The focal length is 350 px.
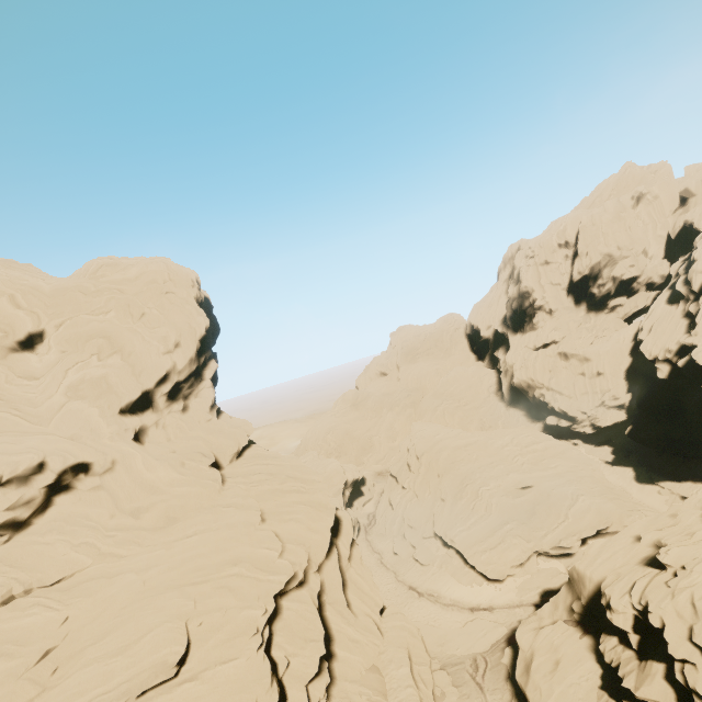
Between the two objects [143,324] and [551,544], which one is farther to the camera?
[551,544]

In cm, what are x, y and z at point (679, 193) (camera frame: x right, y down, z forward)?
(5885, -2820, 6288)

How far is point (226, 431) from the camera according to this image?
107 ft

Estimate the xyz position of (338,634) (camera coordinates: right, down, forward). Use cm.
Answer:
(-87, 1965, 2433)

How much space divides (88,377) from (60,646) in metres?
16.0

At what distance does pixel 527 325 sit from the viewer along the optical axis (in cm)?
7081

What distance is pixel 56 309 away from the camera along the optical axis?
29.1 m

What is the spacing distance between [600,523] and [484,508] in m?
12.1

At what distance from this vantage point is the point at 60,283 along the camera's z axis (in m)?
31.1

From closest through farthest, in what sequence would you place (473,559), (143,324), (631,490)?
(143,324) → (473,559) → (631,490)

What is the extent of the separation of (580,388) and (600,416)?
17.2 feet

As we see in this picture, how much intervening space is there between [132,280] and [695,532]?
4653cm

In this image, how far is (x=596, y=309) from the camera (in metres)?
67.6

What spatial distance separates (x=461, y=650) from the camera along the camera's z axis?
3133 centimetres

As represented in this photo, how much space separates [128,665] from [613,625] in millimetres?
26589

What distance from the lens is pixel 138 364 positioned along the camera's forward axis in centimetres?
2798

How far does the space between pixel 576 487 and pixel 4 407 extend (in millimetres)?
55208

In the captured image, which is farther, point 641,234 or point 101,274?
point 641,234

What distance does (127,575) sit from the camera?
2089cm

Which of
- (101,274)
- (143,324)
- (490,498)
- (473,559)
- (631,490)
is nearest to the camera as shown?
(143,324)

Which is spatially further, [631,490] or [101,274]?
[631,490]

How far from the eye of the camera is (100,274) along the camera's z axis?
3434cm

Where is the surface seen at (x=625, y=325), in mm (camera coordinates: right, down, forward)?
(51079, -4792, 65250)
